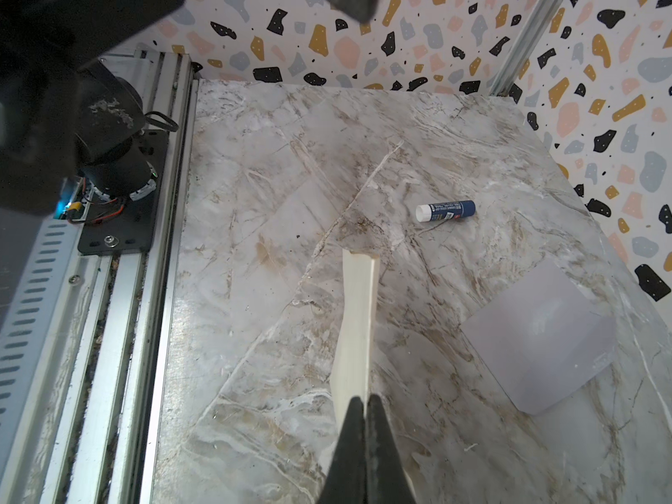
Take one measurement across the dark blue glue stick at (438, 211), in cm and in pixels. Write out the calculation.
Physical size ≈ 10.2 cm
Edges: (415, 214), (475, 208)
Size in the image = √((475 - 415)² + (214 - 208)²) = 60 px
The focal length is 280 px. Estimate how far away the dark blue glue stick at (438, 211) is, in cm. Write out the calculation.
Distance = focal length · physical size / size in the image = 280 · 10.2 / 60 = 47.6 cm
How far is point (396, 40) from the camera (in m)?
0.611
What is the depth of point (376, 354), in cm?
34.1
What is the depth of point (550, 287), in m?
0.441
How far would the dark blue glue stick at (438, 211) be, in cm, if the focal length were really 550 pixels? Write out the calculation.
Distance = focal length · physical size / size in the image = 550 · 10.2 / 60 = 93.5 cm
